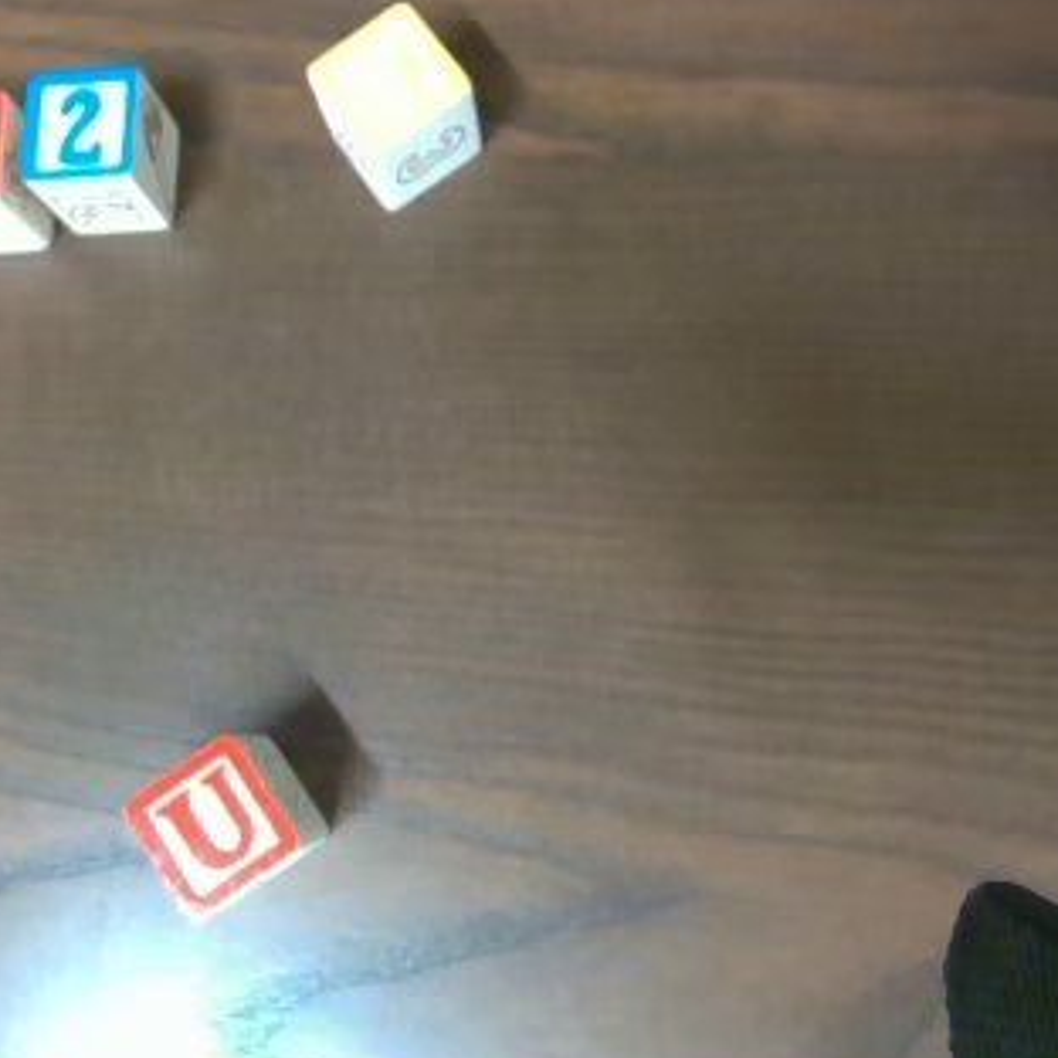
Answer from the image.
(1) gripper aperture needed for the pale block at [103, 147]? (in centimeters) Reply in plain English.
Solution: Side to side, the width of the pale block at [103, 147] is about 3.8 cm.
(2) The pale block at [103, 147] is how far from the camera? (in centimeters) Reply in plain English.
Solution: The depth of the pale block at [103, 147] is 26.7 cm.
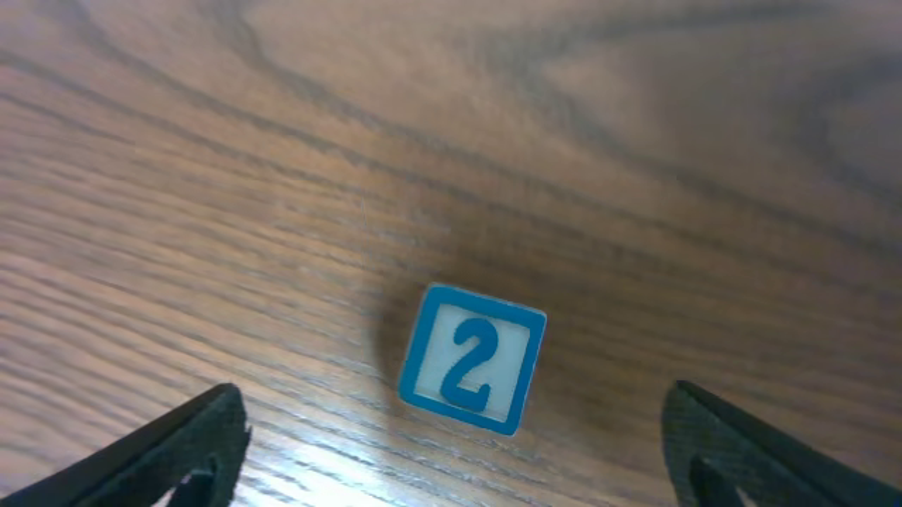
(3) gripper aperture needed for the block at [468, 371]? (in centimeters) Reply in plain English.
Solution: Side to side, the width of the block at [468, 371] is about 3.0 cm.
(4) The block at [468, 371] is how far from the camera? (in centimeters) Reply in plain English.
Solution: The depth of the block at [468, 371] is 10.7 cm.
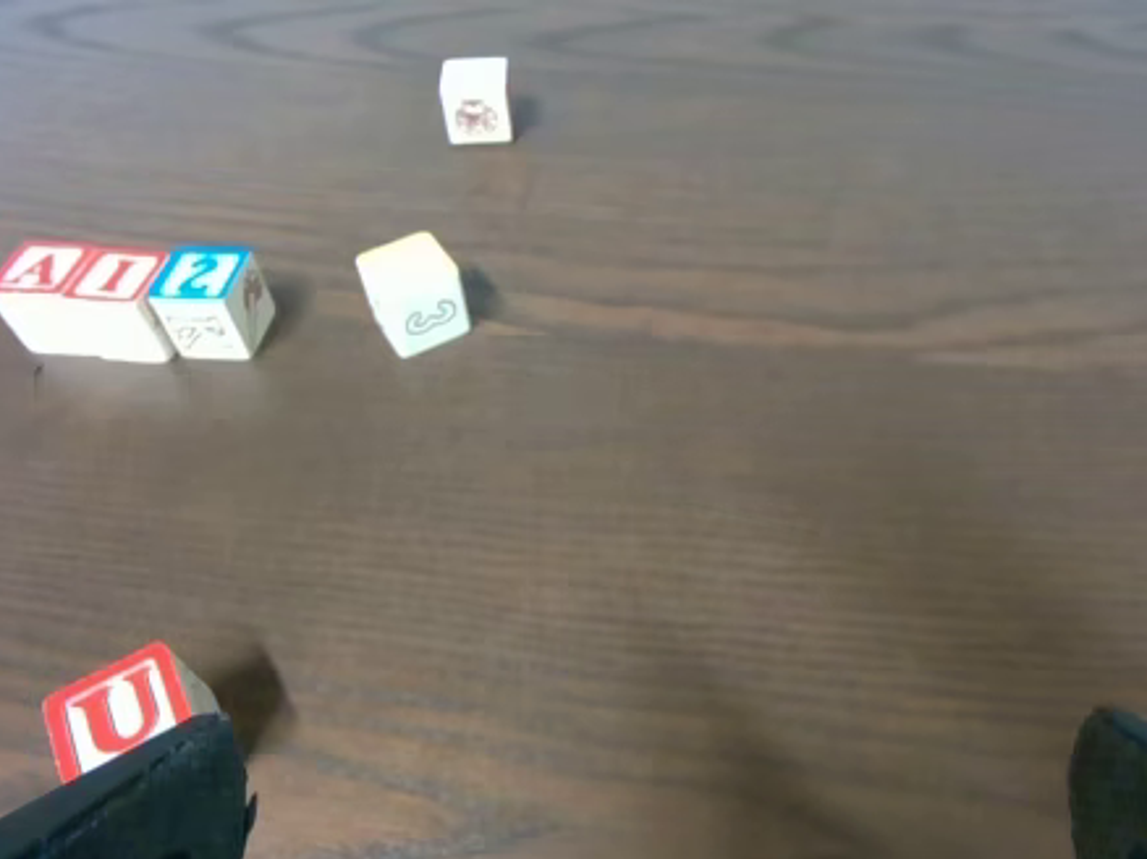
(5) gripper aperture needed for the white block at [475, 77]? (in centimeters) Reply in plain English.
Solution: Side to side, the width of the white block at [475, 77] is about 3.2 cm.
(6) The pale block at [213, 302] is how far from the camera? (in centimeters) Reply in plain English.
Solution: The depth of the pale block at [213, 302] is 30.3 cm.
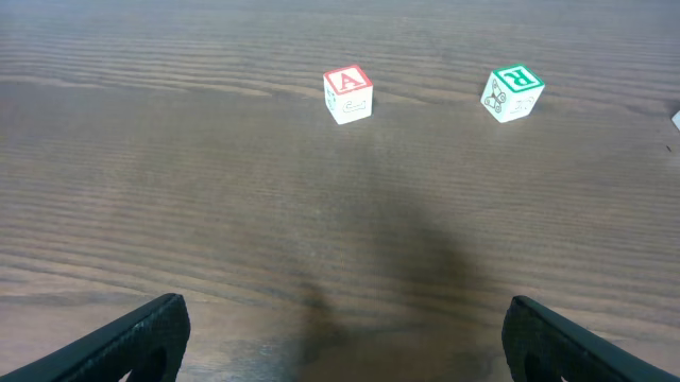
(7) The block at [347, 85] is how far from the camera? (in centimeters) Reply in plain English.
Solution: The depth of the block at [347, 85] is 25.9 cm.
